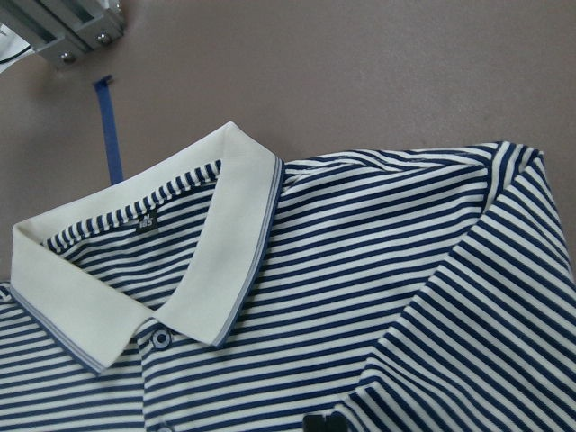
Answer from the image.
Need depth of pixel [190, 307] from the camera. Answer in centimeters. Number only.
23.4

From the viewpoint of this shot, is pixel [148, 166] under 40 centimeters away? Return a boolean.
True

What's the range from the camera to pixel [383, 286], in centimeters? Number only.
21.3

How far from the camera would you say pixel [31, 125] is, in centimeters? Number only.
32.1

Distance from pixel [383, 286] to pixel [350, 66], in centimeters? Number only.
13.7

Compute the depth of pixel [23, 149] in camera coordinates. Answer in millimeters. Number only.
316

